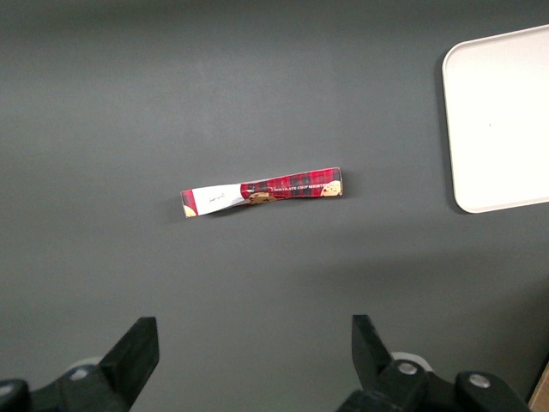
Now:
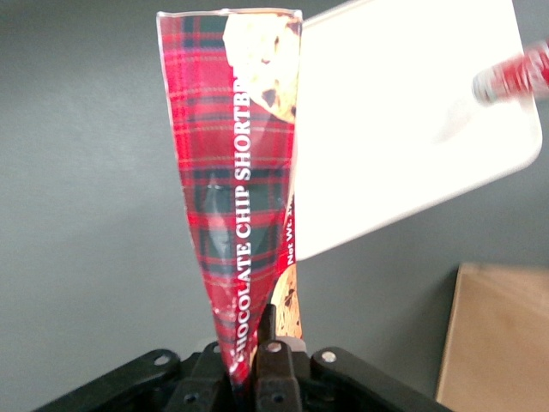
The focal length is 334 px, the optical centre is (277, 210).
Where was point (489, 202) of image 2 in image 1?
out of view
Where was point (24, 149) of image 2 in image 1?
[290, 79]
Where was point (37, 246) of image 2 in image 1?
[273, 155]
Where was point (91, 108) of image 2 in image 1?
[349, 59]
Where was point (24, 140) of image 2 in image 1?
[292, 72]
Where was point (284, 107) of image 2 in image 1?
moved
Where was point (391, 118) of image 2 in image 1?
out of view
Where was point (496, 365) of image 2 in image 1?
out of view
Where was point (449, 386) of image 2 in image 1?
out of view
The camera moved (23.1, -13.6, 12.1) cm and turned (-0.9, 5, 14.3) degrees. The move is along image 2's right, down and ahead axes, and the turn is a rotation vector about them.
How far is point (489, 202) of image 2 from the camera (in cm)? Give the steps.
Same point in image 1: out of view, so can't triangulate
Depth ≈ 45.1 cm
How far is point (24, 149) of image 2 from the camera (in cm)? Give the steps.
Same point in image 1: (290, 79)
Lens distortion: small
Without the rotation = (290, 79) rotated by (0.9, -5, -14.3) degrees = (227, 77)
Disparity in x = 227 - 24 = 203 px
Pixels from centre = 227 - 277 = -50 px
Depth = (focal length · move right - pixels from centre · move ahead) / disparity = (334 · 23.1 - (-50) · 12.1) / 203 = (7715.4 - (-605)) / 203 = 8320.4 / 203 = 41.0 cm
